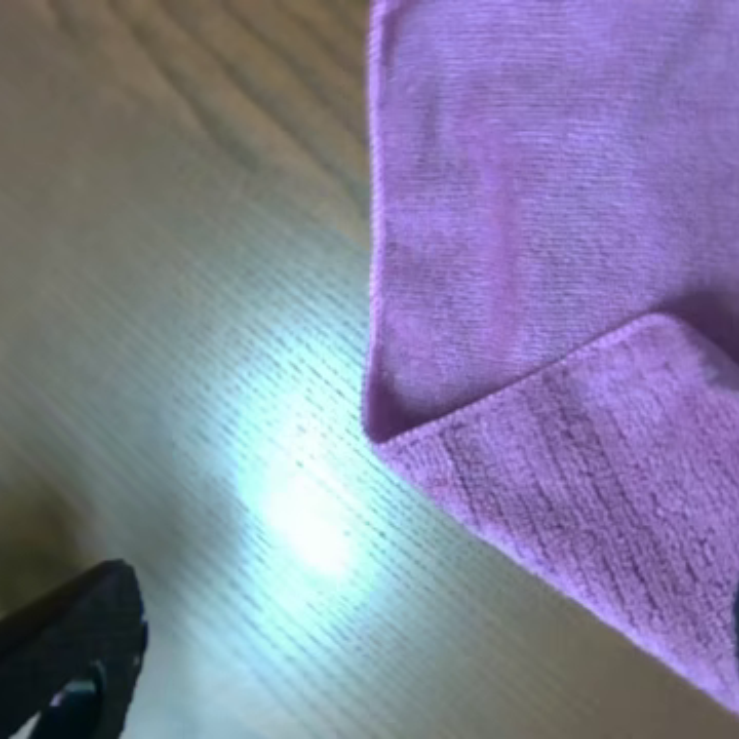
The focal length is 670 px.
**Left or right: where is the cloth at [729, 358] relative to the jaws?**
right

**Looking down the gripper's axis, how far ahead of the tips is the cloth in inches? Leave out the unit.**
4.3

